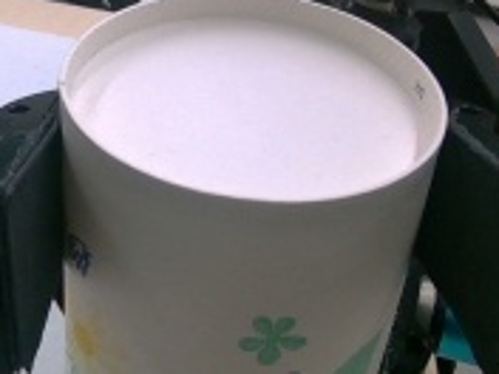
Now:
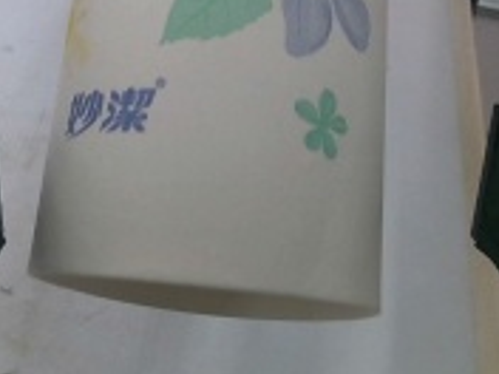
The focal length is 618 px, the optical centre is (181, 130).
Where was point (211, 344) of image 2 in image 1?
out of view
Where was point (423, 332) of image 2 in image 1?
out of view
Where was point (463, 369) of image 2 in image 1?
out of view
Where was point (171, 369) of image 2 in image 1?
out of view
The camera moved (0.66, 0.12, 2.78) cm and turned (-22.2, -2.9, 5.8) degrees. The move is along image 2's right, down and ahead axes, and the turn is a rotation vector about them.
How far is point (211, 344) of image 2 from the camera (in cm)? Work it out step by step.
In image 1: out of view, so can't triangulate
Depth by eye ≈ 19.7 cm
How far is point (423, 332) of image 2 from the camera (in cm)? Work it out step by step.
In image 1: out of view, so can't triangulate
Depth by eye ≈ 19.9 cm
